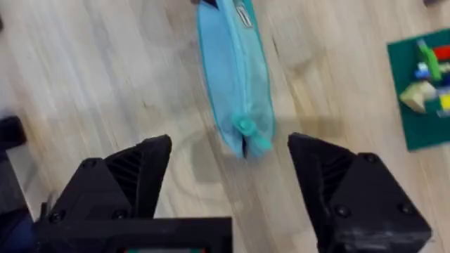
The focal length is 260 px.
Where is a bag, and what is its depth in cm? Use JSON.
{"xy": [235, 66], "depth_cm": 28.3}
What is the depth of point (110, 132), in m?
0.395
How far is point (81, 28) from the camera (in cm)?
38.4
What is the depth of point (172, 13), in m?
0.374
